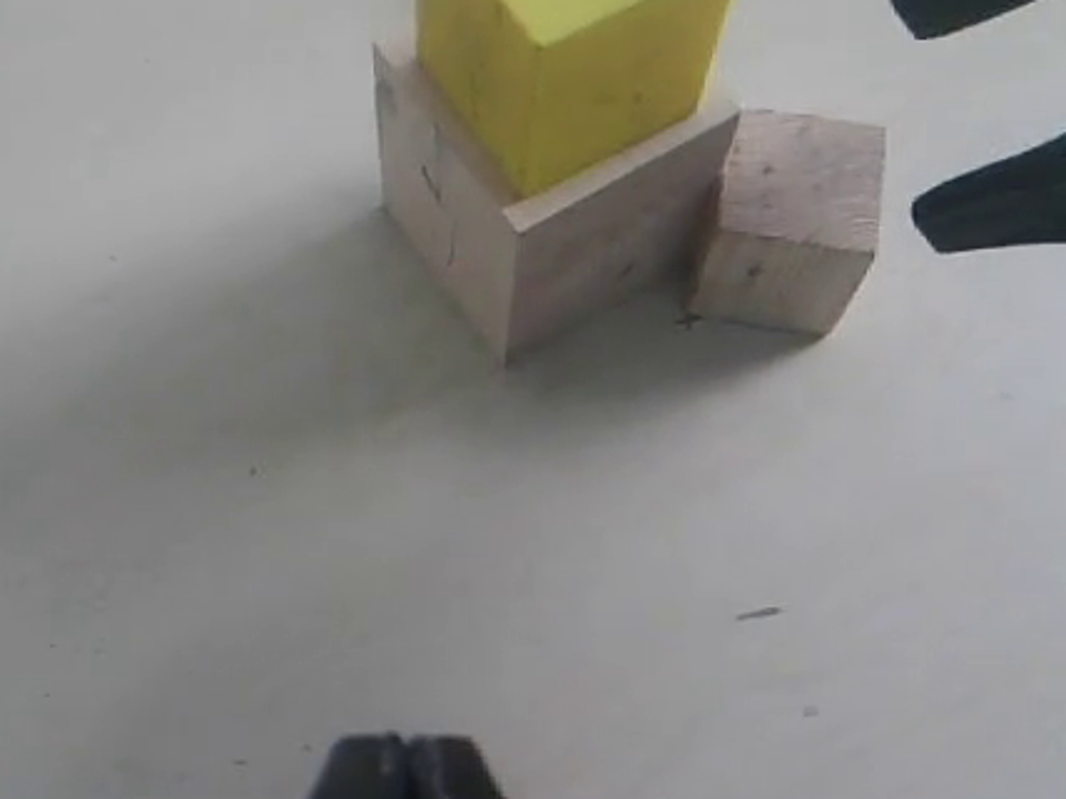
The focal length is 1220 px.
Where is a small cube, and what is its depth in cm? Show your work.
Pixel: (793, 245)
Edge pixels: (774, 327), (813, 119)
Apparent size = √((813 - 774)² + (327 - 119)²) = 212 px
True size ≈ 6.6 cm
Distance = focal length × true size / apparent size = 1220 × 6.6 / 212 = 38.0 cm
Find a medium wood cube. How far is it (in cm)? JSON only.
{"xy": [534, 265], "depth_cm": 36.4}
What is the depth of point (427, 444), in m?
0.41
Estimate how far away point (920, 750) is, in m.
0.36
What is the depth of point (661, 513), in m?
0.39
